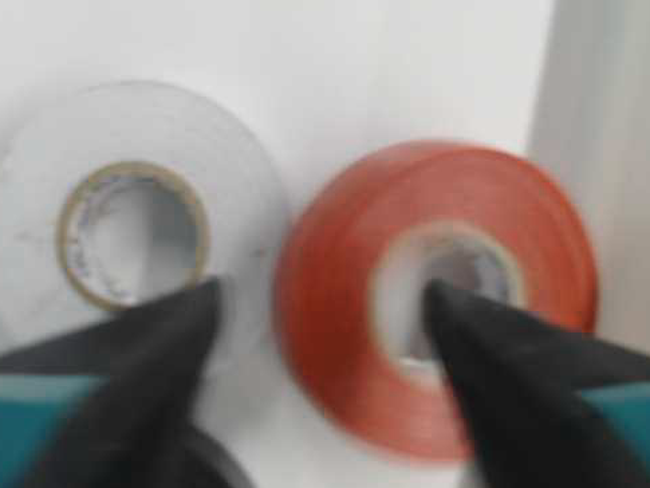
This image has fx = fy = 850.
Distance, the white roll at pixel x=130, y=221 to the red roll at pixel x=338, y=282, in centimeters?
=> 6.4 centimeters
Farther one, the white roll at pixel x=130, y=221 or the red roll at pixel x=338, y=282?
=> the white roll
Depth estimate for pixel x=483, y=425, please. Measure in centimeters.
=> 11.2 centimeters
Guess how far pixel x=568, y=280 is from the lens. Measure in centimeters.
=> 19.3 centimeters
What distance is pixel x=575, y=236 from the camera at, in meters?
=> 0.193 meters
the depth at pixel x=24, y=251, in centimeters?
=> 20.0 centimeters
